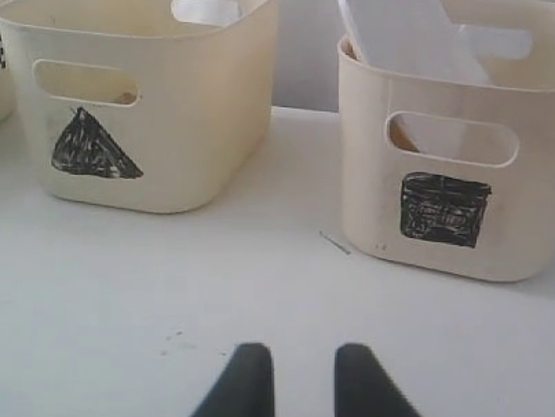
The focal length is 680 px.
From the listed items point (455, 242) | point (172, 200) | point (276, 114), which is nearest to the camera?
point (455, 242)

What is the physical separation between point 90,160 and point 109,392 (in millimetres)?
225

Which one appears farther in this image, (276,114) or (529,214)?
(276,114)

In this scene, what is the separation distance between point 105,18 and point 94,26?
2.0 cm

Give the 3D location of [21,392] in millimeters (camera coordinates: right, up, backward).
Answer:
(-135, -97, -365)

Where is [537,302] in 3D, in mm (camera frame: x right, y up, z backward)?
(175, -63, -454)

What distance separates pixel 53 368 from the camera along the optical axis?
0.382 metres

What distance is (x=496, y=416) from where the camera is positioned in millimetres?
363

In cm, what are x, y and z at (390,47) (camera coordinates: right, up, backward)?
(7.5, 10.7, -44.8)

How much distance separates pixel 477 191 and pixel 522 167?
3.3 cm

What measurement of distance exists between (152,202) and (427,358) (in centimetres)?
25.3

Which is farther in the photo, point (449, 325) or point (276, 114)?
point (276, 114)

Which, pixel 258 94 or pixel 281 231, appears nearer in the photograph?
pixel 281 231

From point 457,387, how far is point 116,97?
0.335 metres

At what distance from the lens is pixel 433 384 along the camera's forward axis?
1.255 ft

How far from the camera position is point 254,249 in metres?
0.503

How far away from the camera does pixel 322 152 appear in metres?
0.661

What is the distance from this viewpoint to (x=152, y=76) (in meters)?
0.482

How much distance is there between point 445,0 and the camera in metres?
0.550

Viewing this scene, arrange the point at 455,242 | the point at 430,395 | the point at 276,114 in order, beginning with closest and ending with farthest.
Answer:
the point at 430,395, the point at 455,242, the point at 276,114

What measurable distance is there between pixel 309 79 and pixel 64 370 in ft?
1.605

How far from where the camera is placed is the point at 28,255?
1.593ft

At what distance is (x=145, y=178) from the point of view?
53.2 centimetres
